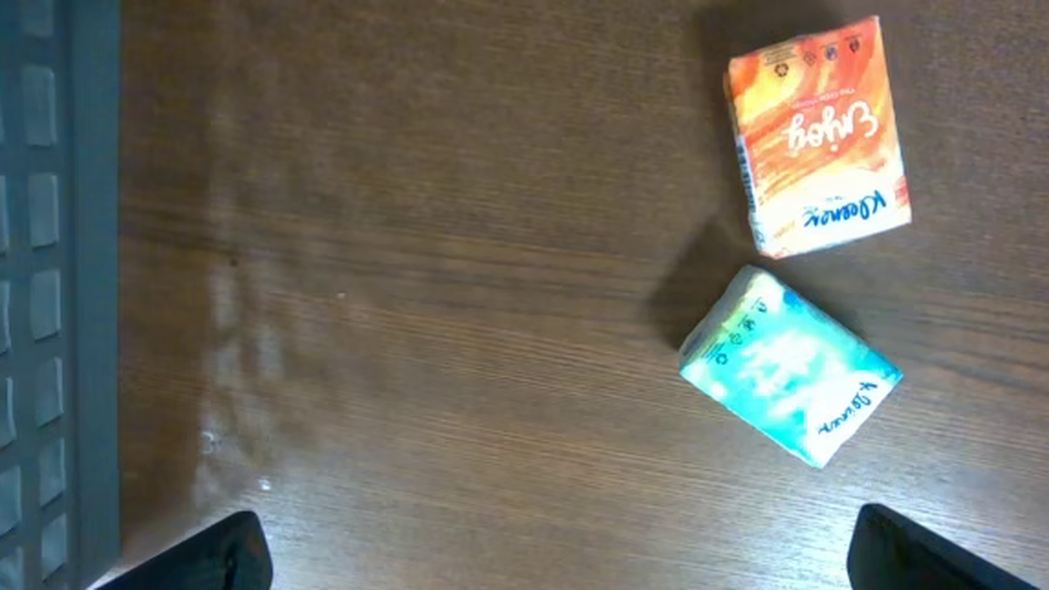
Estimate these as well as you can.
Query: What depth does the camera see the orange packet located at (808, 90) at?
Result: 21.1 cm.
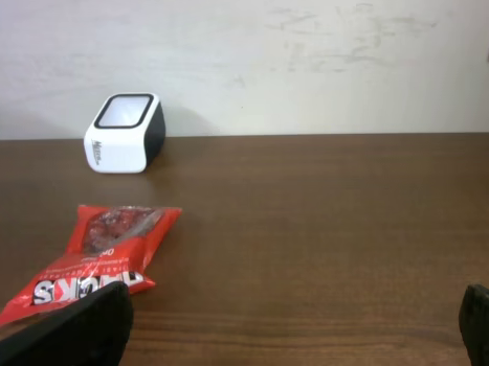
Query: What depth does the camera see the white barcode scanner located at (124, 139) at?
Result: 48.3 cm.
